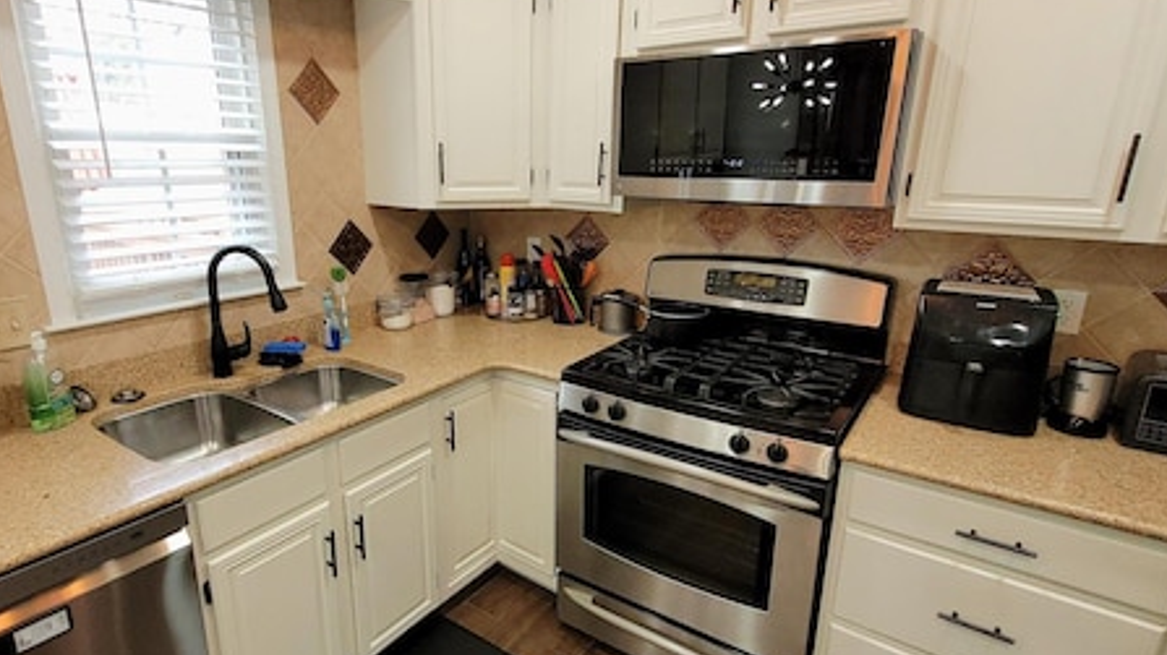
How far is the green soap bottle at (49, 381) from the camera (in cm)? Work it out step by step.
Endpoints: (34, 331), (54, 429)
Physical span ≈ 25.2 cm
Apparent span = sqrt((54 - 34)^2 + (429 - 331)^2) = 100 px
Focal length ≈ 640 px
Depth = focal length * physical span / apparent span = 640 * 25.2 / 100 = 161.3 cm
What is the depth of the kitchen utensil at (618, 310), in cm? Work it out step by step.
Endpoints: (590, 314), (646, 314)
Physical span ≈ 21.5 cm
Apparent span = 646 - 590 = 56 px
Depth = focal length * physical span / apparent span = 640 * 21.5 / 56 = 245.7 cm
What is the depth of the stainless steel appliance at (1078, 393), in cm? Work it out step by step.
Endpoints: (1088, 358), (1074, 436)
Physical span ≈ 19.2 cm
Apparent span = sqrt((1088 - 1074)^2 + (436 - 358)^2) = 79 px
Depth = focal length * physical span / apparent span = 640 * 19.2 / 79 = 155.5 cm
